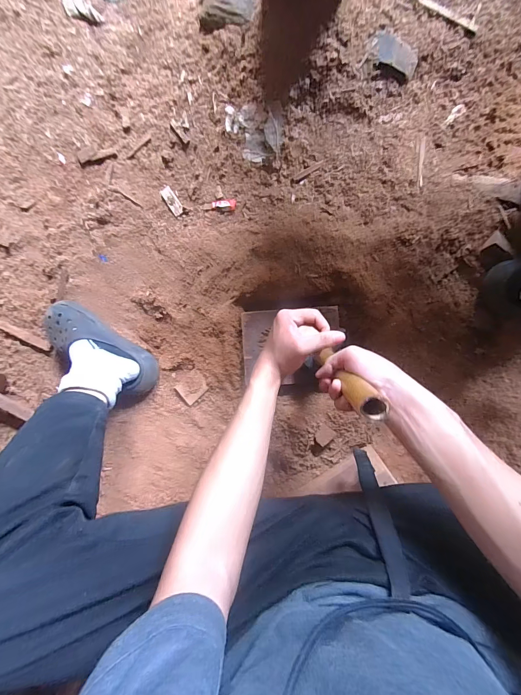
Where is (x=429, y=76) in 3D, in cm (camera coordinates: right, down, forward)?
(30.9, -49.5, 58.5)

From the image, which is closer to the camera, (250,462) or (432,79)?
(250,462)

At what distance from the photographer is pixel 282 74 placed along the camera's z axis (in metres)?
0.581

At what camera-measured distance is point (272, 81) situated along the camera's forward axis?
587 millimetres

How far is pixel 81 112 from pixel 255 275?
526 mm

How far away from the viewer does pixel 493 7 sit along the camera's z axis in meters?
0.569

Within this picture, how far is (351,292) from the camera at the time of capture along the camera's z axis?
591 millimetres

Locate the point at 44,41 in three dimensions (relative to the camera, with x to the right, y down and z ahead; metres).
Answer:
(-0.462, -0.653, 0.684)

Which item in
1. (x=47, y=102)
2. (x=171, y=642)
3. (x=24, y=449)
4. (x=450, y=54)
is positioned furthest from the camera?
(x=47, y=102)

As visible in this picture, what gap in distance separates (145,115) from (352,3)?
0.429m

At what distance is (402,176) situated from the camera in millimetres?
585

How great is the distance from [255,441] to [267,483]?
33.7 cm

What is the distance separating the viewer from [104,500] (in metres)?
0.662

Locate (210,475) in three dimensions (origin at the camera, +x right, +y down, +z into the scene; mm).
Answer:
(-52, 131, 329)

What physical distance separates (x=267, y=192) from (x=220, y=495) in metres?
0.537

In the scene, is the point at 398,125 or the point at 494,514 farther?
the point at 398,125

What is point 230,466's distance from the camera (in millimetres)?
332

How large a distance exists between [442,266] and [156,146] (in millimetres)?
614

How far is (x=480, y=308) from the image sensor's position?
56.5 cm

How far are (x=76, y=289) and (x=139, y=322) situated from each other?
0.156m

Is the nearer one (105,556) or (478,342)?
(105,556)

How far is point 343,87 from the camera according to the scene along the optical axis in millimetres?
570

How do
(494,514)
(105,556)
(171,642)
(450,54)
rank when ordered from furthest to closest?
(450,54) → (105,556) → (494,514) → (171,642)
